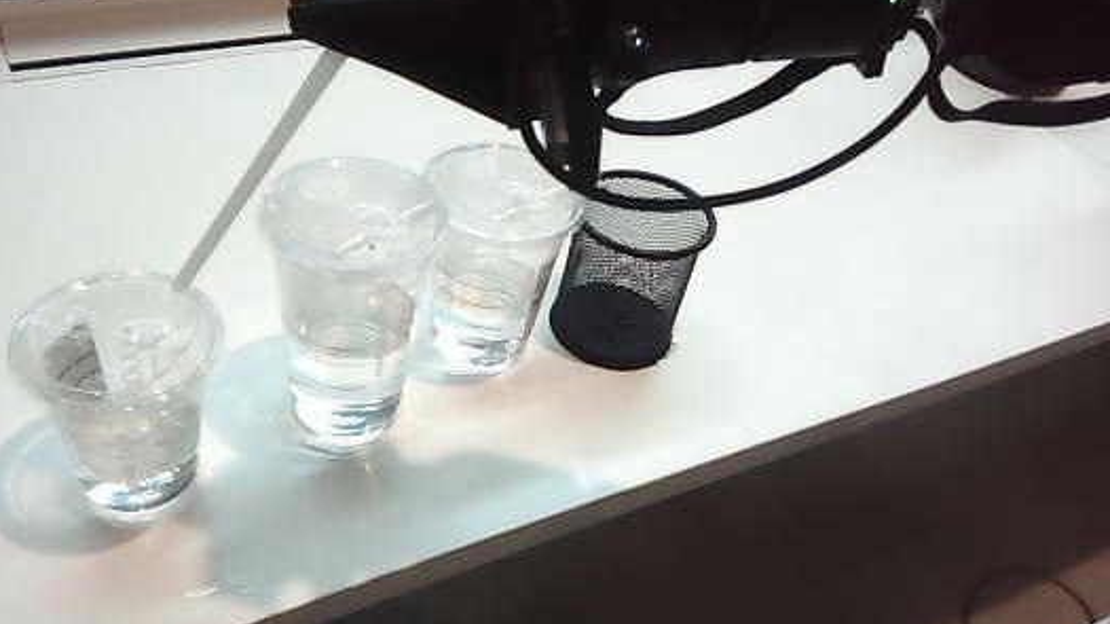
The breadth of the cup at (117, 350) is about 8.5 cm.
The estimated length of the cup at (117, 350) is 11.9 cm.
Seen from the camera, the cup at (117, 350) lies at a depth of 46.2 cm.
